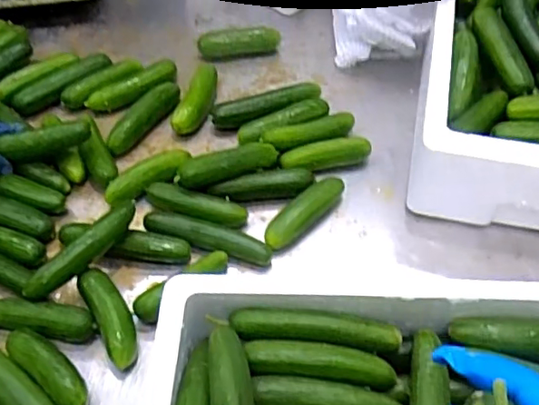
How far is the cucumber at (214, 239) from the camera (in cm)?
64.7
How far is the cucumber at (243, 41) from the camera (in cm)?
85.6
